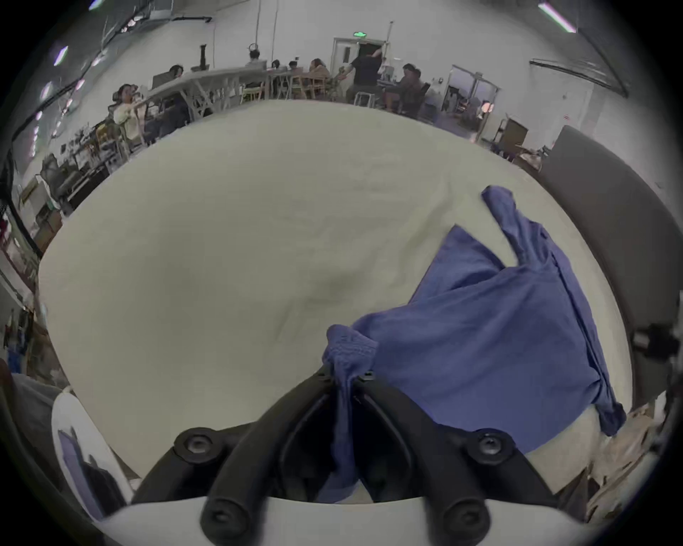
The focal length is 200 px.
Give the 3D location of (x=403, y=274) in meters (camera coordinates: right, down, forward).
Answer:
(0.063, 0.001, 0.201)

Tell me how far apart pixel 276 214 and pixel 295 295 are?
12.0cm

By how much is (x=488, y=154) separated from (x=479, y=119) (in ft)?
21.998

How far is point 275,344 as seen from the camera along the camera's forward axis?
149 mm

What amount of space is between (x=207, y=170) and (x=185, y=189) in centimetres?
6.7

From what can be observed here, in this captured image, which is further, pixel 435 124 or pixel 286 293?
pixel 435 124

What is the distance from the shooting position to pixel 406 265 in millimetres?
211

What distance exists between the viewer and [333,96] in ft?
13.169

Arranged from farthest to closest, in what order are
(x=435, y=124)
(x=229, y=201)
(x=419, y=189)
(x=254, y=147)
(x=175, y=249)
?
(x=435, y=124)
(x=254, y=147)
(x=419, y=189)
(x=229, y=201)
(x=175, y=249)

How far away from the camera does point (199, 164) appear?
32.3 centimetres

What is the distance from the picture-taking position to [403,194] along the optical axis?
0.300 m

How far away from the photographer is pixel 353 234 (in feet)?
0.753

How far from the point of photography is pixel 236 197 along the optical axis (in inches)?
10.03

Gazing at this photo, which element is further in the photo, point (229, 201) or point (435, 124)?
point (435, 124)

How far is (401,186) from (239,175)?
0.278m

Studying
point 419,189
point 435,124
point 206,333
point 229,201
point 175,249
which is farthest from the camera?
point 435,124

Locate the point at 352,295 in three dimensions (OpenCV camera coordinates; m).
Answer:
(0.010, 0.020, 0.185)

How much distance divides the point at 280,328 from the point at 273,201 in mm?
179

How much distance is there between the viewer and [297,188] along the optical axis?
0.908 ft

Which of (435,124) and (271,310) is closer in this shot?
(271,310)

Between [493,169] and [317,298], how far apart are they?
2.805 ft

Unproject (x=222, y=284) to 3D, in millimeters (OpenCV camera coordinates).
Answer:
(-115, 10, 174)

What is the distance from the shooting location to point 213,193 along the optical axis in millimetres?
260
